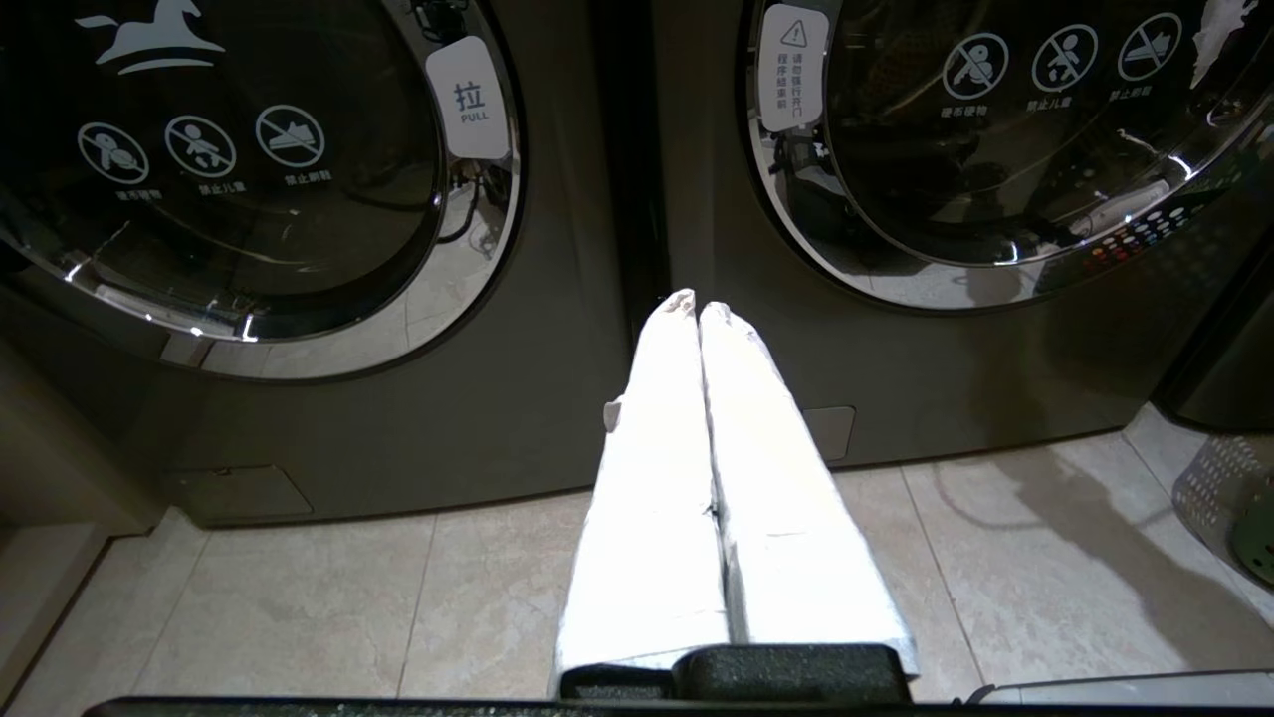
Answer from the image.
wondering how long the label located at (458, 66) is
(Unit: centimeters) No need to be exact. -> 9 centimeters
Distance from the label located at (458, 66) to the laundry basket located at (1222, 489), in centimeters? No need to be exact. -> 104 centimeters
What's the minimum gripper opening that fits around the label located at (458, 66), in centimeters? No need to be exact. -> 5 centimeters
